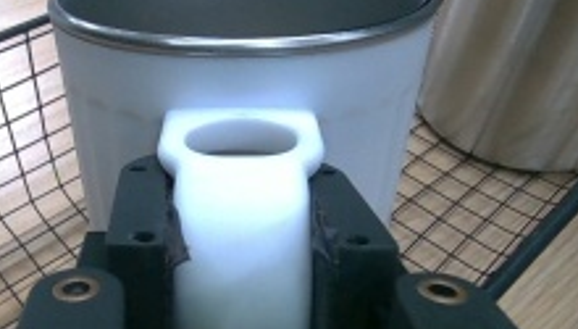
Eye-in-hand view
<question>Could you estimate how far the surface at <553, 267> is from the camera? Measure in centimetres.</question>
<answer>22.6 centimetres</answer>
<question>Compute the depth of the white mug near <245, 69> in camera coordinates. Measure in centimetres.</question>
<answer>10.4 centimetres</answer>
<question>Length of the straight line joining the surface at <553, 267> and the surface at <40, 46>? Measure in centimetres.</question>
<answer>26.7 centimetres</answer>
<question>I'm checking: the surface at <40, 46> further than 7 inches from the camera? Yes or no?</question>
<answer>yes</answer>
